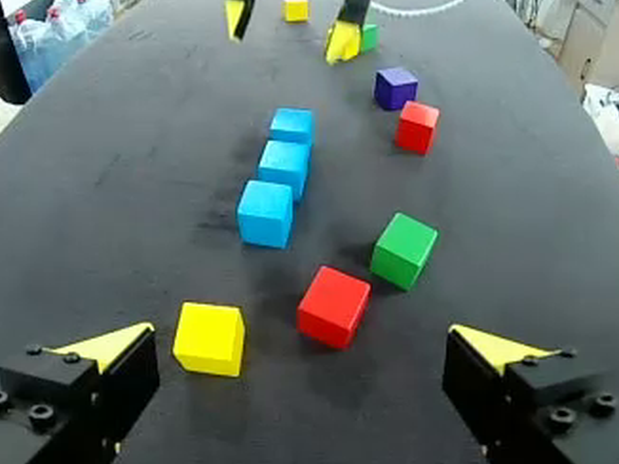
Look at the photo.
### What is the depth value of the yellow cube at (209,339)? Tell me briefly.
18.8 centimeters.

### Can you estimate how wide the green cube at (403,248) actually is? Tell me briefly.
Maybe 3.3 centimeters.

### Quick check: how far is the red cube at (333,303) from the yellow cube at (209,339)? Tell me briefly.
Roughly 6.7 centimeters.

